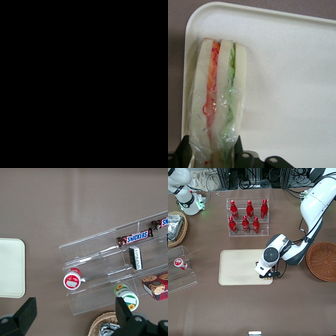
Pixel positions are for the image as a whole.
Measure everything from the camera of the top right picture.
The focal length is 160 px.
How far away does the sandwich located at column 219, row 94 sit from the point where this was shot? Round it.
0.14 m
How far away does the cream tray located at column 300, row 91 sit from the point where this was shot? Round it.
0.22 m
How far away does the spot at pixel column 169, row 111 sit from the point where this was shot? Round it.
0.20 m
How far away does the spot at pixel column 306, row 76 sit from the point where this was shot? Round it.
0.21 m
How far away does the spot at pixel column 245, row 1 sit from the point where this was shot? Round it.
0.18 m
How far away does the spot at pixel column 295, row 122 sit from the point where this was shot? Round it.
0.23 m
